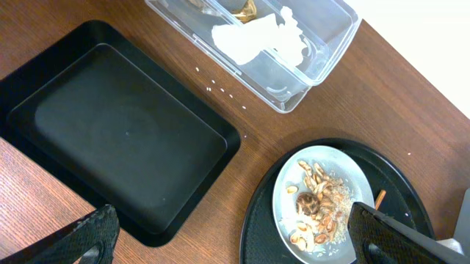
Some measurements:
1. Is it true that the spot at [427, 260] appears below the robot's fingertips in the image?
Yes.
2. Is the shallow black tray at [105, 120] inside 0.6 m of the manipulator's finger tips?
Yes.
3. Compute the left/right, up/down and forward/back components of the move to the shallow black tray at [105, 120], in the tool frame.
Left: 0.180 m, down: 0.058 m and forward: 0.232 m.
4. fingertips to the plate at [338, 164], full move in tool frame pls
Right: 0.176 m, down: 0.155 m and forward: 0.269 m.
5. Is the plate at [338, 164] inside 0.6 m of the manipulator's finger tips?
Yes.
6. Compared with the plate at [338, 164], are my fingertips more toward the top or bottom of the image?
Bottom.
